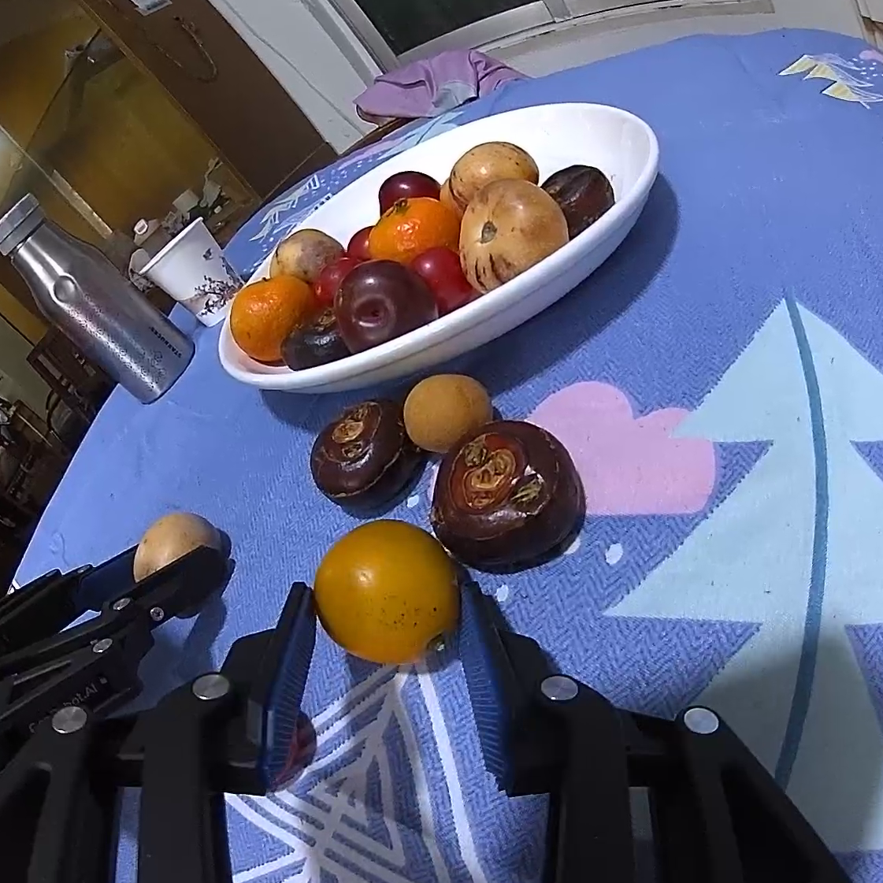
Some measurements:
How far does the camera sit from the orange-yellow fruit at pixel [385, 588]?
It's 112 mm away.
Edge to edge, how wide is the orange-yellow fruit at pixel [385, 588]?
Close to 36 mm.
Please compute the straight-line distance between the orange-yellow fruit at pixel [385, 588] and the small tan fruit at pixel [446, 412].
They're about 60 mm apart.
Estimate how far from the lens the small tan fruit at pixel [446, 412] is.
That's 146 mm.
